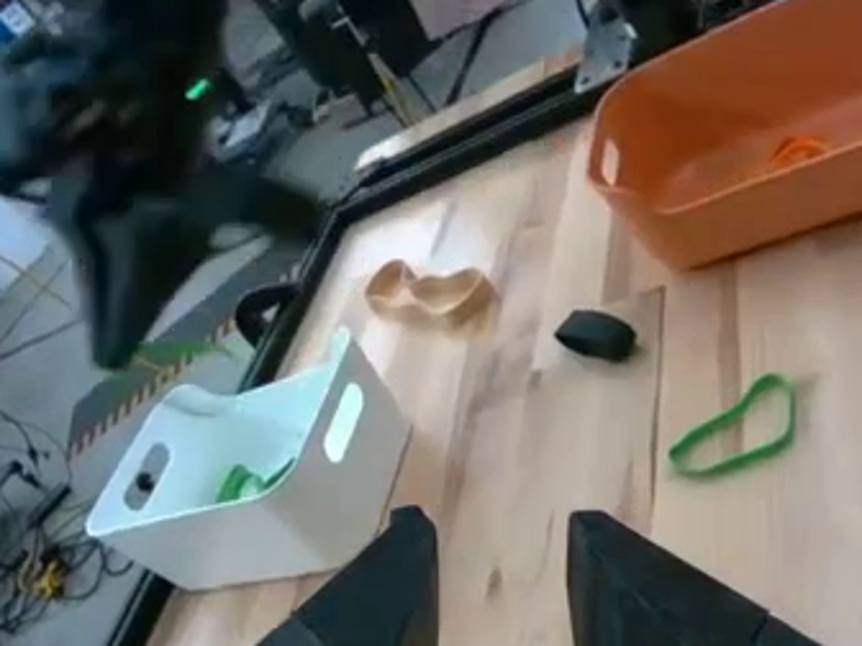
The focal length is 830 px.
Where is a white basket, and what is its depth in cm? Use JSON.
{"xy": [321, 419], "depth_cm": 47.7}
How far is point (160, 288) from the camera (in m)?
0.387
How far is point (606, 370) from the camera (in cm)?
48.6
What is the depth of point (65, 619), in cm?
250.4
